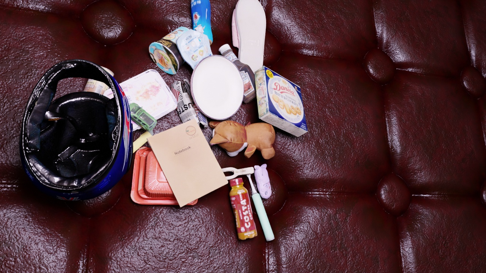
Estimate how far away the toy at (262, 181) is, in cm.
107.0
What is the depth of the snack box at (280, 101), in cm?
109.6
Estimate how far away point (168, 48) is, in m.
1.00
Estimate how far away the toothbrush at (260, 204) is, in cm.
106.0
